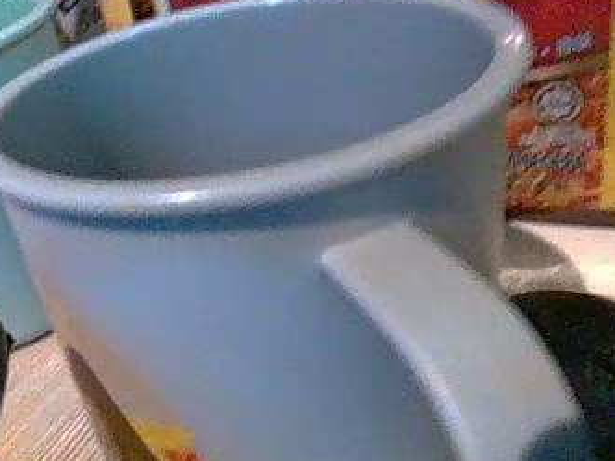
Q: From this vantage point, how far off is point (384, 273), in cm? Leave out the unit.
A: 8.3
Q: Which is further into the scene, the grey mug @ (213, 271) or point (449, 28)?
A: point (449, 28)
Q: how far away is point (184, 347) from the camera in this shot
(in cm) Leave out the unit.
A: 9.3
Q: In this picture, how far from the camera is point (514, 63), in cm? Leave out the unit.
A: 9.8
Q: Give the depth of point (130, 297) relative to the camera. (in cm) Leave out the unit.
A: 9.2
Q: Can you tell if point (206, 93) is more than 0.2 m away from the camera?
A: no
